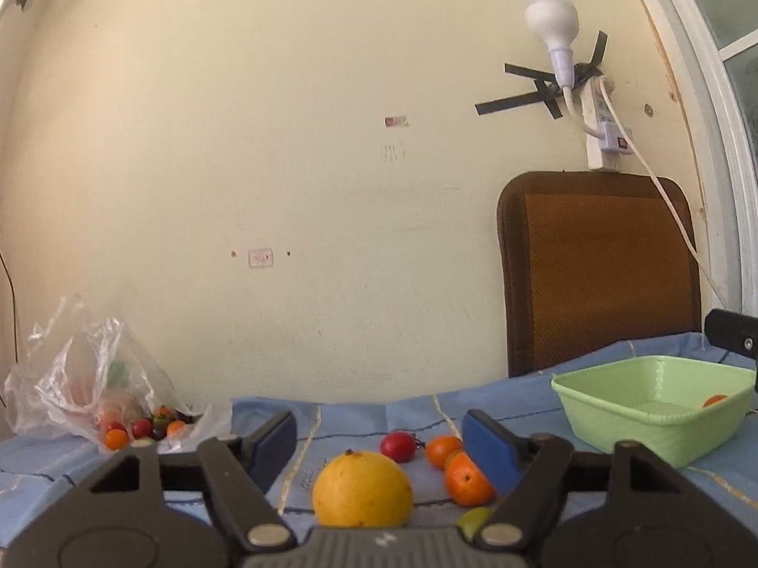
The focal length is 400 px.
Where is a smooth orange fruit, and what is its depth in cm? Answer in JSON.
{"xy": [438, 450], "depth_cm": 31.7}
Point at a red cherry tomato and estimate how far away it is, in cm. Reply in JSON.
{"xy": [400, 445], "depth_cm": 34.2}
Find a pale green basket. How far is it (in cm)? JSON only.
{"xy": [649, 400], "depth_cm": 37.9}
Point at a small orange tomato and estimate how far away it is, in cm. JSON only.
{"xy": [115, 438], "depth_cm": 37.6}
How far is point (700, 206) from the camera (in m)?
0.53
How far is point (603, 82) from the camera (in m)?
0.42
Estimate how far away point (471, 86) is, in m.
0.50
